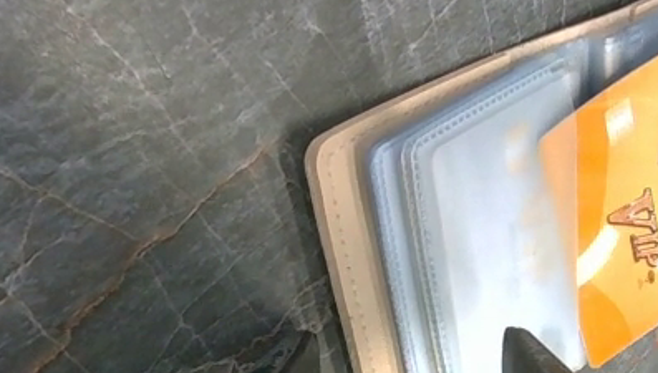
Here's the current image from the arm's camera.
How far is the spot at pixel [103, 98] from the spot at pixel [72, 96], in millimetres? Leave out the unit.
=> 5
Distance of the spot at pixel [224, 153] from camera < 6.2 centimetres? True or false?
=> False.
